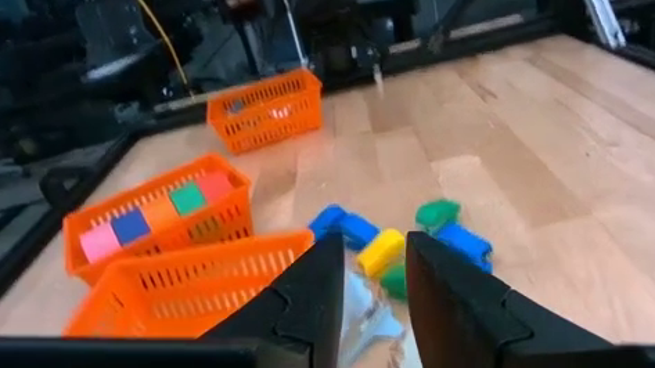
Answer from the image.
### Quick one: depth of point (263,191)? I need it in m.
0.495

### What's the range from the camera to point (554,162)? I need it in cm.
40.3

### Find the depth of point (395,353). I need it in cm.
27.2

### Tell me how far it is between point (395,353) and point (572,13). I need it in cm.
65.0

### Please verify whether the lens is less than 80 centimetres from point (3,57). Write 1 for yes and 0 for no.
0

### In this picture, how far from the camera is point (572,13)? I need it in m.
0.684

